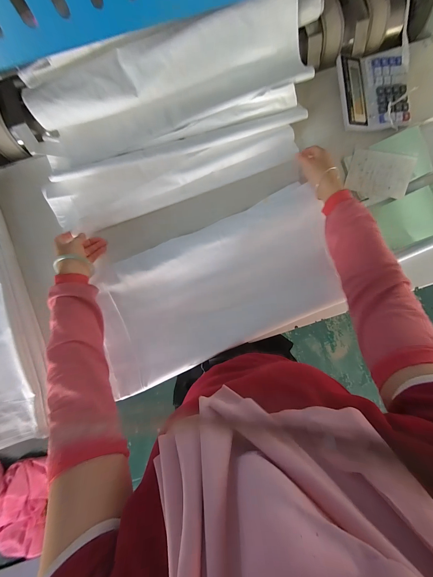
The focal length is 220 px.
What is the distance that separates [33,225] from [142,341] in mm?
418

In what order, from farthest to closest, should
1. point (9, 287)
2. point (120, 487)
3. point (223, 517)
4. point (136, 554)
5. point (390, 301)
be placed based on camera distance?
point (9, 287) > point (390, 301) > point (120, 487) > point (136, 554) > point (223, 517)

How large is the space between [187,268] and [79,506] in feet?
1.24

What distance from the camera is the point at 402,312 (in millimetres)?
285

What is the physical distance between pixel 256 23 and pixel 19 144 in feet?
1.84

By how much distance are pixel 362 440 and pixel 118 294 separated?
44.6 centimetres

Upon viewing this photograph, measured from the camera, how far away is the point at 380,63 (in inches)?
19.06

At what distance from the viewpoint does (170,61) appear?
1.376 feet

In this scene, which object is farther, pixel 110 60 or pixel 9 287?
pixel 9 287

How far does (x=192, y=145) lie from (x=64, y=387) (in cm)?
50.3

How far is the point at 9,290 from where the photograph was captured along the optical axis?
0.47 m

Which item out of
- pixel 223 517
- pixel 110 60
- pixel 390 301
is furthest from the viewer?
pixel 110 60

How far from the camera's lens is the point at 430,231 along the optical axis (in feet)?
1.61

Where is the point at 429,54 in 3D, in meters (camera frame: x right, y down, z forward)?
(0.491, -0.541, 0.501)

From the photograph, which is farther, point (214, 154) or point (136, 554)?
point (214, 154)

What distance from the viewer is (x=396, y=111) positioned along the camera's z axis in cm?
48.1

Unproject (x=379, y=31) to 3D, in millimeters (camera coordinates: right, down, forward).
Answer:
(376, -594, 501)

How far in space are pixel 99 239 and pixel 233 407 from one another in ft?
1.51

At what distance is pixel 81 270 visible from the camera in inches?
16.61

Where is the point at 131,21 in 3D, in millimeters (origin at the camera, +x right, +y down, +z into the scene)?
(-132, -414, 337)

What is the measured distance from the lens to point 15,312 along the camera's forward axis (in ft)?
1.52

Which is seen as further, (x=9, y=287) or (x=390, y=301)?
(x=9, y=287)

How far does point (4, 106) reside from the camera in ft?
1.52
